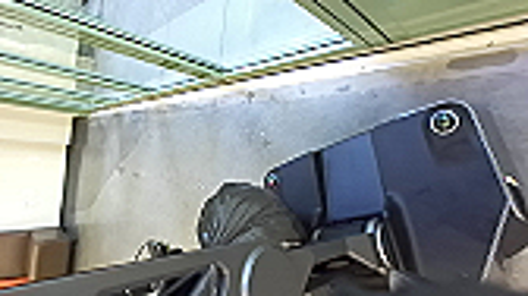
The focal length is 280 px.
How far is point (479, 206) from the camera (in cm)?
56.7
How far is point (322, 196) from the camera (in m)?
0.873
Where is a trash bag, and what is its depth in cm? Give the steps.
Location: (246, 215)
Opposite edges: (201, 216), (289, 212)
Size in the image = sqrt((289 - 201)**2 + (216 - 212)**2) = 88 px
Real size ~ 23.2 cm
Distance from the camera = focal length * real size / size in the image = 280 * 23.2 / 88 = 73.8 cm
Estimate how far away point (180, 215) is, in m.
1.881
